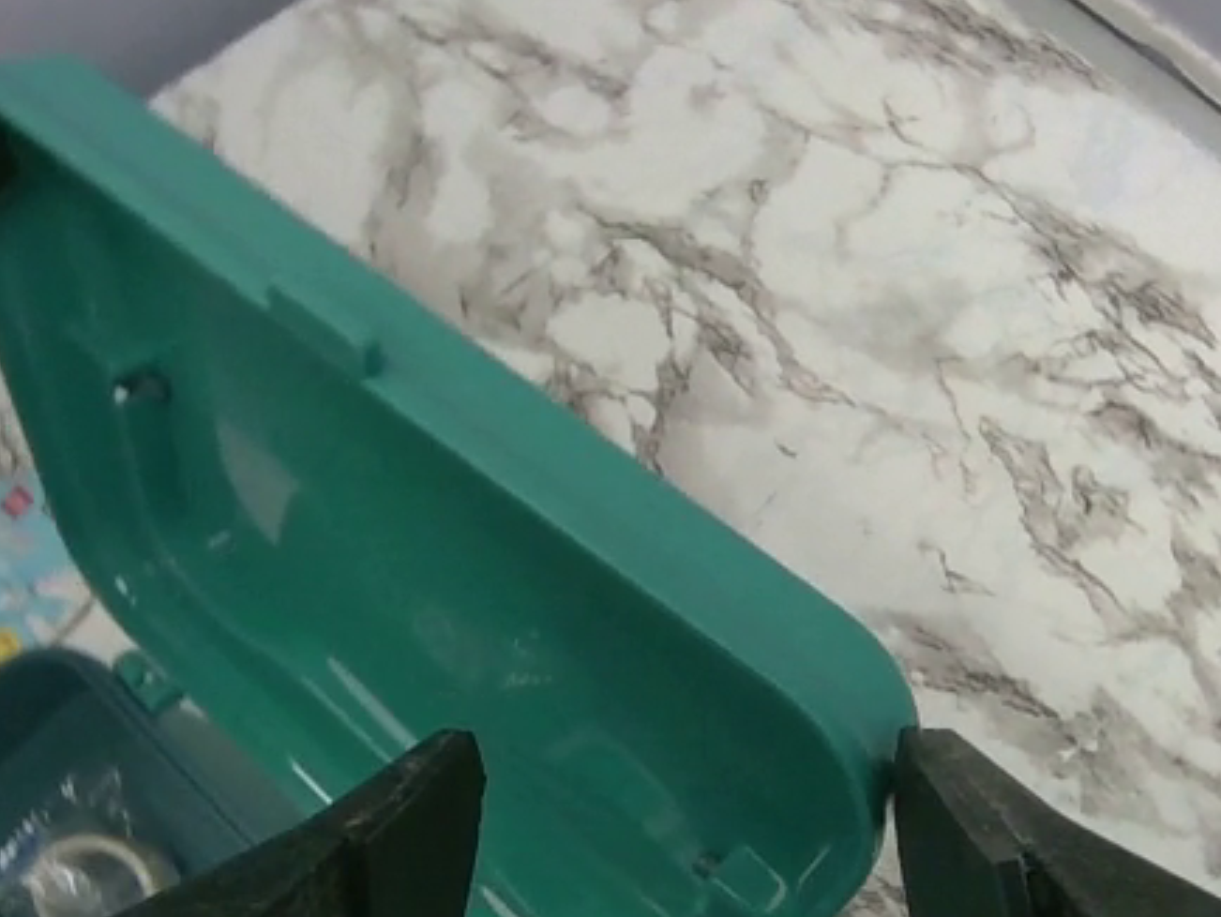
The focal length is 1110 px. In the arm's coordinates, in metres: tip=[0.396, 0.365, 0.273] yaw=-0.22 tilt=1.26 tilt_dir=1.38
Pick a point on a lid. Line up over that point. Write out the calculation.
Lid: pixel (347, 527)
Going straight down, the gripper lands at: (728, 839)
Offset right in the picture ≈ -0.079 m
Offset up in the picture ≈ 0.066 m
Picture right, in the arm's axes = (cos(yaw), sin(yaw)) = (cos(-0.22), sin(-0.22)) = (0.976, -0.218)
Picture up, in the arm's axes = (-sin(yaw), cos(yaw)) = (0.218, 0.976)
Move = offset right * picture right + offset up * picture up = -0.079 * (0.976, -0.218) + 0.066 * (0.218, 0.976) = (-0.063, 0.082) m
New position = tip + move = (0.396, 0.365) + (-0.063, 0.082) = (0.333, 0.447) m
Distance to move = sqrt((-0.063)^2 + 0.082^2) = 0.103 m
Lined up before moving (within 0.02 m)? 0.103 >= 0.02, so no
